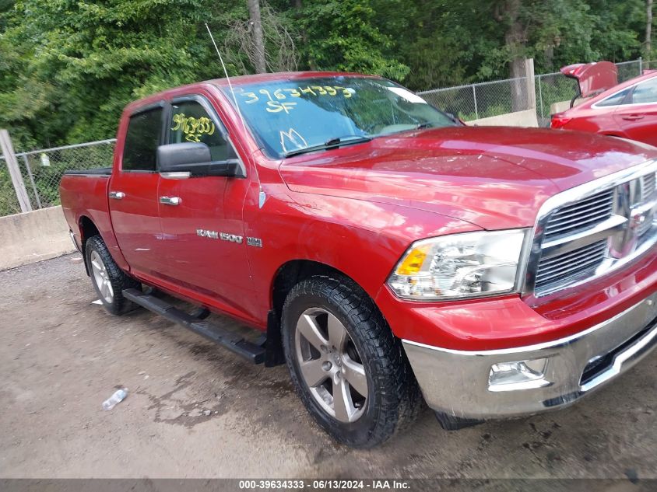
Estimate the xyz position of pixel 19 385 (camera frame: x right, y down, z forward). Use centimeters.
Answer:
(-239, 108, 415)

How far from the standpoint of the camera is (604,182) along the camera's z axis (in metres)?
2.24

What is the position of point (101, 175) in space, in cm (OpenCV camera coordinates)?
(-206, -64, 487)

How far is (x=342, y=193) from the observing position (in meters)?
2.49

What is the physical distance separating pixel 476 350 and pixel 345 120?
189 cm

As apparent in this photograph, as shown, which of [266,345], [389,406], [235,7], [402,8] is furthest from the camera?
[402,8]

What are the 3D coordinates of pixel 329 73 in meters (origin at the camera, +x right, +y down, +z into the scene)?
(0.01, -1.27, 3.94)

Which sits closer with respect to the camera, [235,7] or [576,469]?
[576,469]

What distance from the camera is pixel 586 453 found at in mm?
2542

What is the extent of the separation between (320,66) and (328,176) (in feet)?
52.0

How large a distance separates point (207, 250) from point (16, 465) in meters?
1.64

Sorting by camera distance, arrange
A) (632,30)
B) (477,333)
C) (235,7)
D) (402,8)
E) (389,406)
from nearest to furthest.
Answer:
(477,333) → (389,406) → (235,7) → (402,8) → (632,30)

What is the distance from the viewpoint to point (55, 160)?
29.4 feet

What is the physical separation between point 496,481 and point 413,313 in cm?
96

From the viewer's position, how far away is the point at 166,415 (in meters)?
3.43

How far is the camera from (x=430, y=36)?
20.1m

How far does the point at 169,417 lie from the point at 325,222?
1.81 meters

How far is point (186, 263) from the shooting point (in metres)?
3.72

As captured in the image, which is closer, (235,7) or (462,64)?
(235,7)

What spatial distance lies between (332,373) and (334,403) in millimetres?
165

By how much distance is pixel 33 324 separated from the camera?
18.2ft

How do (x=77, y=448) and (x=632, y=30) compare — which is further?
(x=632, y=30)

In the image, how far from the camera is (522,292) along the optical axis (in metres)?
2.09
